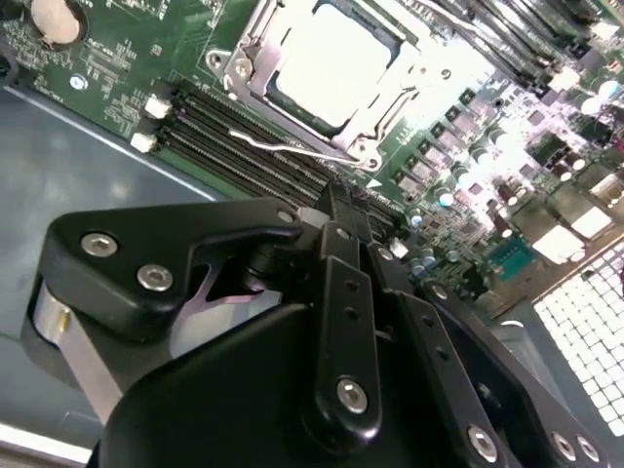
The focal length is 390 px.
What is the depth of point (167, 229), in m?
0.085
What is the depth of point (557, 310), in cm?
20.4
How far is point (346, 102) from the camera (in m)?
0.184
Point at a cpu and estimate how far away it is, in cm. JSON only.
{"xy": [328, 58], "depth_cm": 17.3}
